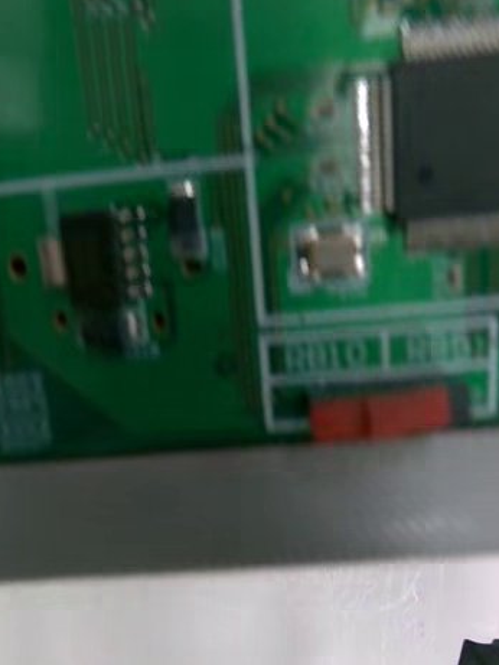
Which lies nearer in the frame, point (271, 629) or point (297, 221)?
point (297, 221)

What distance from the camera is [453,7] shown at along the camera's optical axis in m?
0.037

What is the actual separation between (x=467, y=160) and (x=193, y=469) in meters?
0.028

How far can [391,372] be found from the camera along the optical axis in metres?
0.040

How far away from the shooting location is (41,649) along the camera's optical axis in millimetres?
204

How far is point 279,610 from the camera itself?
204mm

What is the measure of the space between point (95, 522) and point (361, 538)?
0.020 m

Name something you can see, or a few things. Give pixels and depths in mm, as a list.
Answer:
- red block (378, 417): 40 mm

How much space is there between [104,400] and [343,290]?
0.061ft

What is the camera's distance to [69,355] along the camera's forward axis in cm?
4.0

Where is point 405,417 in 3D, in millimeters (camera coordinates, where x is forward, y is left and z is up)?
(40, -11, -6)

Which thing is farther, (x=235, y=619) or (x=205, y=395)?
(x=235, y=619)

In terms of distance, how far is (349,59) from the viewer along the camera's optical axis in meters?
0.037

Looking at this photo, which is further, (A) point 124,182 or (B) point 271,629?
(B) point 271,629

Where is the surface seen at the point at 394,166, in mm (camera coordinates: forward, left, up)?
(38, -9, 11)

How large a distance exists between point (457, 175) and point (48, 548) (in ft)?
0.132

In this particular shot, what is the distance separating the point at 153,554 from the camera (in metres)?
0.043

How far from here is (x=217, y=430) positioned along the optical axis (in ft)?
0.135
